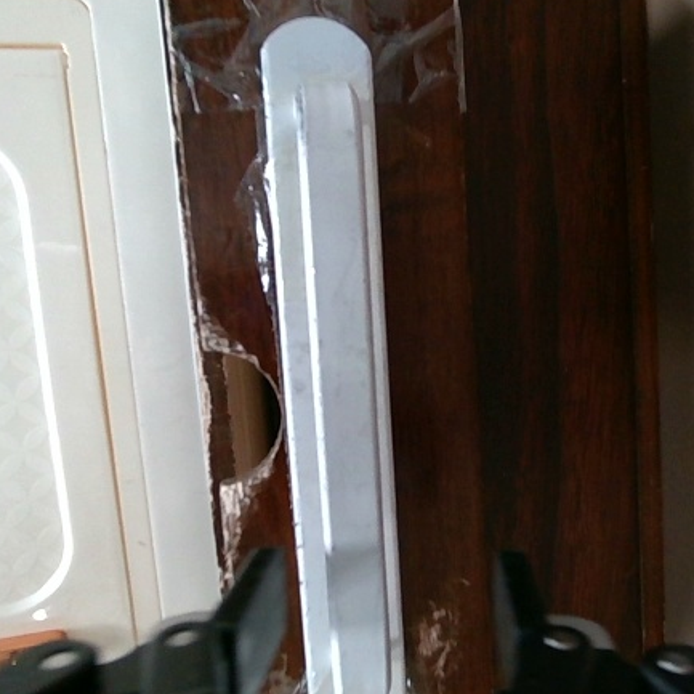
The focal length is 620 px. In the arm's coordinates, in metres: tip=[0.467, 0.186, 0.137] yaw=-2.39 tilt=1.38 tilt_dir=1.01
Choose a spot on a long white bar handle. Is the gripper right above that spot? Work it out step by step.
Long white bar handle: pixel (330, 387)
Where the gripper would land: (379, 545)
Gap right in the image ≈ -0.011 m
Gap up in the image ≈ 0.043 m
Image right, in the arm's axes = (cos(yaw), sin(yaw)) = (cos(-2.39), sin(-2.39)) = (-0.731, -0.683)
Image up, in the arm's axes = (-sin(yaw), cos(yaw)) = (0.683, -0.731)
Move = gap right × image right + gap up × image up = -0.011 × (-0.731, -0.683) + 0.043 × (0.683, -0.731) = (0.037, -0.024) m
Target = tip + move = (0.467, 0.186) + (0.037, -0.024) = (0.504, 0.162) m
Length of the move = √(0.037² + (-0.024)²) = 0.044 m
Lined up (within 0.02 m)? 0.044 ≥ 0.02, so no
